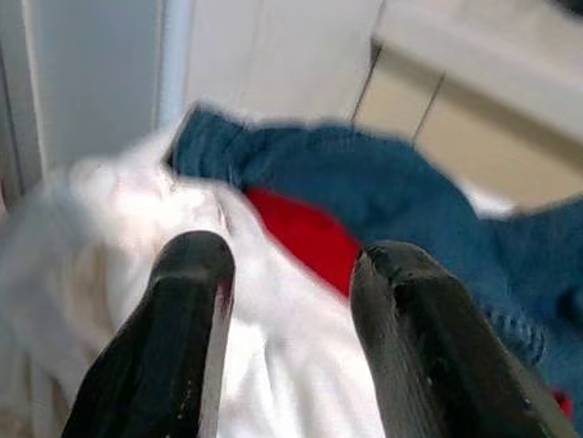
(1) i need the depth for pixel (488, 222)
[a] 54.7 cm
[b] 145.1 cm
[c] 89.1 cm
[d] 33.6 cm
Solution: d
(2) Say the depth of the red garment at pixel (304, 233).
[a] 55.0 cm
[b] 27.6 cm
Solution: b
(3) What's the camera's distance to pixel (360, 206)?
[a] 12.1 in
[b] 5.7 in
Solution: a
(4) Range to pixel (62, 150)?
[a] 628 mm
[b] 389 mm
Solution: b
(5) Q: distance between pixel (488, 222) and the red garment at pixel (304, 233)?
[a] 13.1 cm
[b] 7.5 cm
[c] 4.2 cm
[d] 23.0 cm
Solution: a
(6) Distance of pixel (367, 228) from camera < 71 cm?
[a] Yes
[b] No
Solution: a
